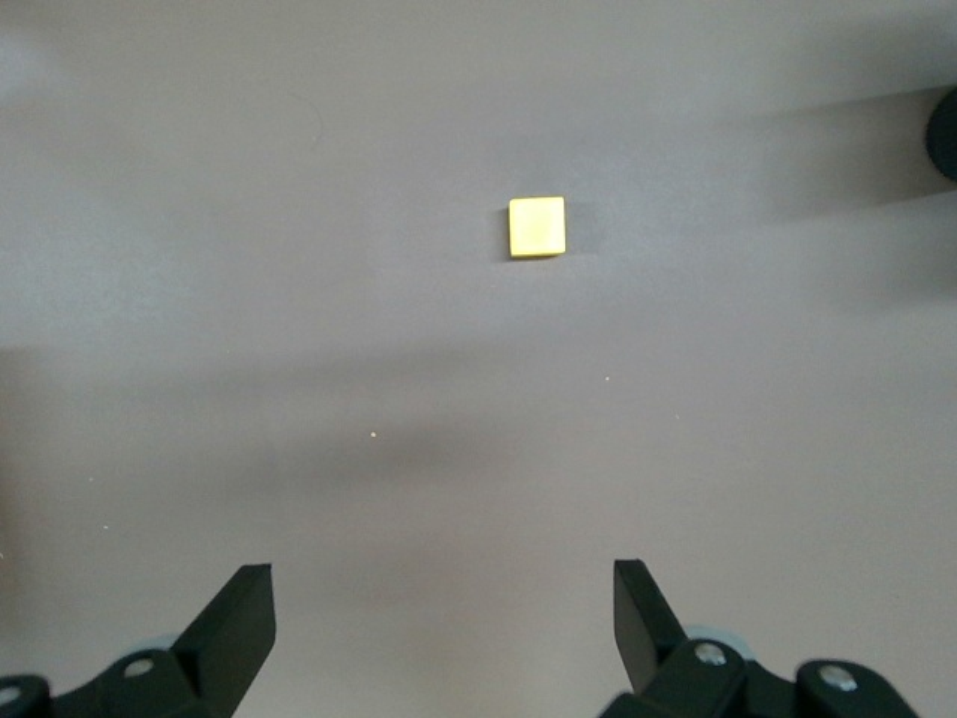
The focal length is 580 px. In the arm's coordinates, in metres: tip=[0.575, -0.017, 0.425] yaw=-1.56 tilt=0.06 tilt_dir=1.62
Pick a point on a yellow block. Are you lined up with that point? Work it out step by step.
Yellow block: pixel (536, 217)
Spot straight below the gripper: (491, 370)
Offset right in the picture ≈ 0.044 m
Offset up in the picture ≈ 0.146 m
Picture right, in the arm's axes = (cos(yaw), sin(yaw)) = (cos(-1.56), sin(-1.56)) = (0.011, -1.000)
Picture up, in the arm's axes = (-sin(yaw), cos(yaw)) = (1.000, 0.011)
Move = offset right × picture right + offset up × picture up = 0.044 × (0.011, -1.000) + 0.146 × (1.000, 0.011) = (0.146, -0.042) m
Target = tip + move = (0.575, -0.017) + (0.146, -0.042) = (0.721, -0.059) m
Distance to move = √(0.146² + (-0.042)²) = 0.152 m
Lined up (within 0.02 m)? 0.152 ≥ 0.02, so no
